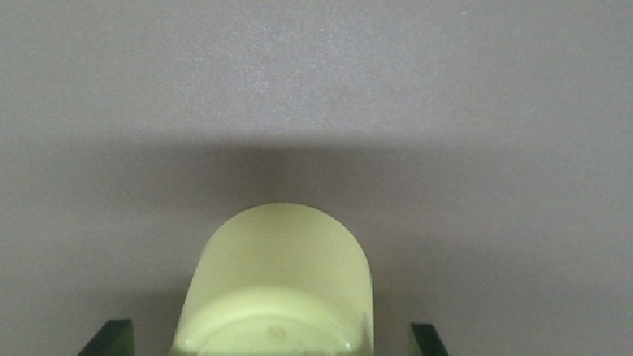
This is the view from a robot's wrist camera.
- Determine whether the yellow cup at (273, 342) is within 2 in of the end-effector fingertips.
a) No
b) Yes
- b
